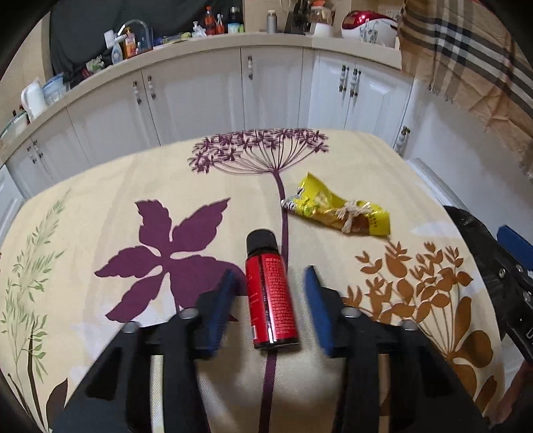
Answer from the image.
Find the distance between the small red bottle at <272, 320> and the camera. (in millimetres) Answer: That's 88 mm.
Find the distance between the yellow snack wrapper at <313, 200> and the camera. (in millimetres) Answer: That's 149 mm.
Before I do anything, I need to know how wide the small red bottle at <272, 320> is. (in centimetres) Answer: Roughly 2.1 cm.
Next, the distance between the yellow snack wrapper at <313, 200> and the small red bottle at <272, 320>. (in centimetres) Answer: ~9.3 cm
